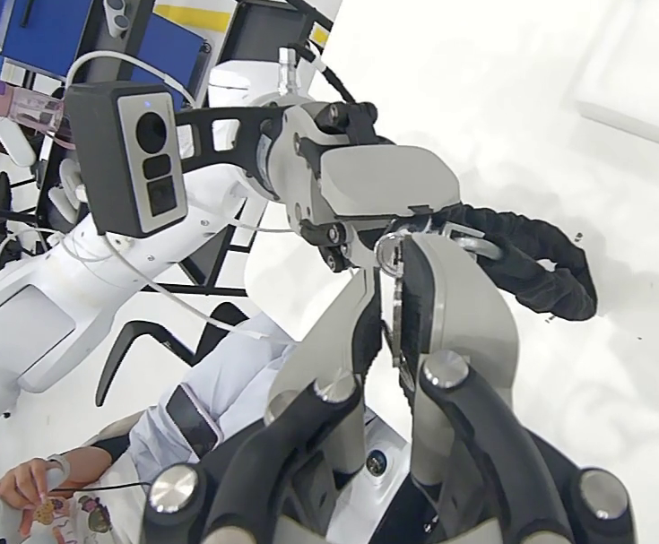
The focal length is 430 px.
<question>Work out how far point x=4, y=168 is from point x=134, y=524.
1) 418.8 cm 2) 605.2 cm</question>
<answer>1</answer>
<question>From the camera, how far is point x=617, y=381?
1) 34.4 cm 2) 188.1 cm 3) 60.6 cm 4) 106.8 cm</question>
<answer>1</answer>
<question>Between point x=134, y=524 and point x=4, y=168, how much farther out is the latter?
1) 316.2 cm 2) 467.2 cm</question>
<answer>1</answer>
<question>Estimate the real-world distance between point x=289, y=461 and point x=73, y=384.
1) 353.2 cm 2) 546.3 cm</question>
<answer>1</answer>
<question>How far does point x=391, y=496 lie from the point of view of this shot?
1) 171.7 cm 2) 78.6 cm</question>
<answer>2</answer>
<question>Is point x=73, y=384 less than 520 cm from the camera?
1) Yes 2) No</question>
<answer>1</answer>
